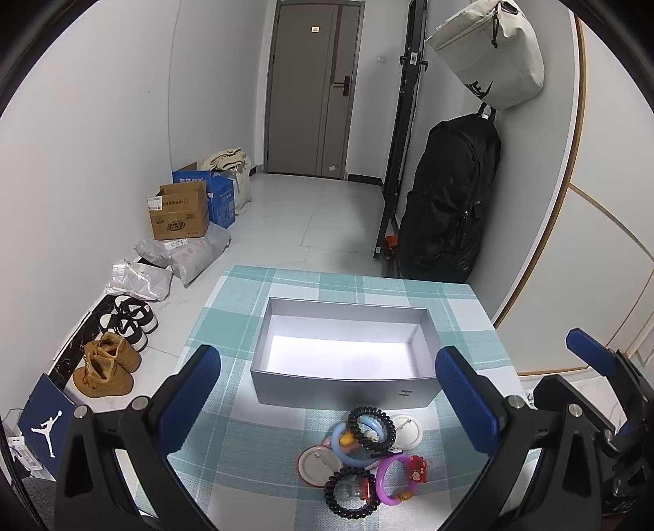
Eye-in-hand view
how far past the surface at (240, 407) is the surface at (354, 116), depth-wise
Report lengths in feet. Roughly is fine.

about 6 ft

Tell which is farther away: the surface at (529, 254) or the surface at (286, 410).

the surface at (529, 254)

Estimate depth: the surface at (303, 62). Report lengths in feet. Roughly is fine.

about 6 ft

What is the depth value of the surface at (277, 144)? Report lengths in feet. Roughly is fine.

about 7 ft

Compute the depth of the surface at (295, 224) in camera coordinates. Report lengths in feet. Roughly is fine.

about 5 ft

